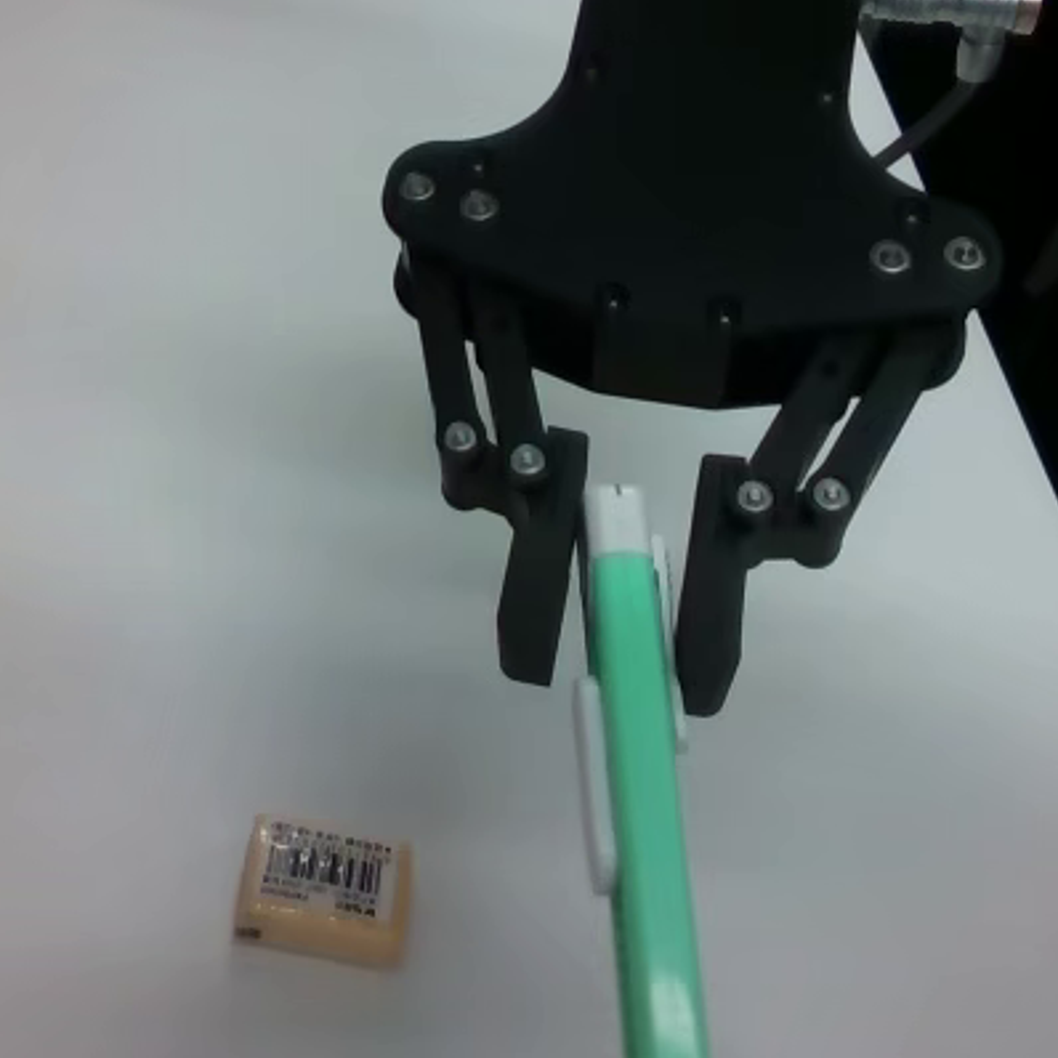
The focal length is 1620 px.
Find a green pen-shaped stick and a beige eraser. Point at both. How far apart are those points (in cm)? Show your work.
Green pen-shaped stick: pixel (628, 711), depth ≈ 20.1 cm
Beige eraser: pixel (322, 889), depth ≈ 31.2 cm
Gap across the image ≈ 6.8 cm
Depth gap = 31.2 - 20.1 = 11.1 cm
Distance = √(gap across the image² + depth gap²) = √(6.8² + 11.1²) = 13.0 cm
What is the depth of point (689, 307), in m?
0.232
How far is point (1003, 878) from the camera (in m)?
0.365
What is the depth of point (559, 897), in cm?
33.6
